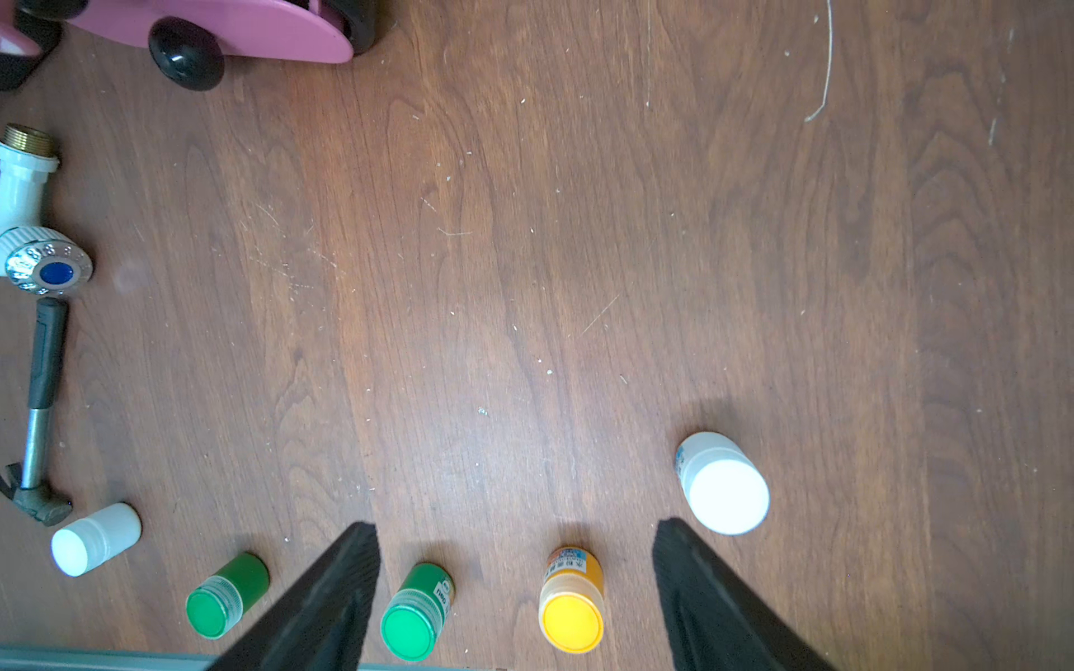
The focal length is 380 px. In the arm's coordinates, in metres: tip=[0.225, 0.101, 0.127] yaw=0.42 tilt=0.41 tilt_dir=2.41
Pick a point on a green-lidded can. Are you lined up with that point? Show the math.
Green-lidded can: at (218, 604)
Going straight down, the gripper lands at: (561, 407)
Gap right in the image ≈ -0.212 m
Gap up in the image ≈ -0.126 m
Image right, in the arm's axes = (cos(yaw), sin(yaw)) = (cos(0.42), sin(0.42)) = (0.913, 0.408)
Image up, in the arm's axes = (-sin(yaw), cos(yaw)) = (-0.408, 0.913)
Move = gap right × image right + gap up × image up = -0.212 × (0.913, 0.408) + (-0.126) × (-0.408, 0.913) = (-0.142, -0.202) m
Target = tip + move = (0.225, 0.101) + (-0.142, -0.202) = (0.083, -0.101) m
Distance to move = √((-0.142)² + (-0.202)²) = 0.247 m
Lined up (within 0.02 m)? 0.247 ≥ 0.02, so no
